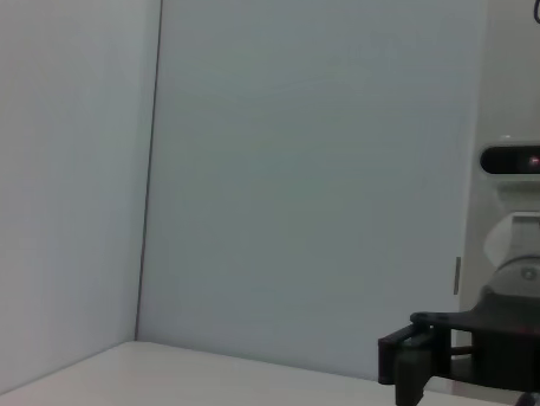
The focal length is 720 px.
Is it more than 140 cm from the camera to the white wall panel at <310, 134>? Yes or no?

no

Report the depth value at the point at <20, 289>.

about 70.3 cm

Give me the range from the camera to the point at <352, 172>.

about 88.4 cm

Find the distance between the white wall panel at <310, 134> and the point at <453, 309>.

about 26.9 cm

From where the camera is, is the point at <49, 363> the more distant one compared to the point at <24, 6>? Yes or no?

yes

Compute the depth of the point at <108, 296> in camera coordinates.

about 88.5 cm

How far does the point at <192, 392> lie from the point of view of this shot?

about 75.9 cm

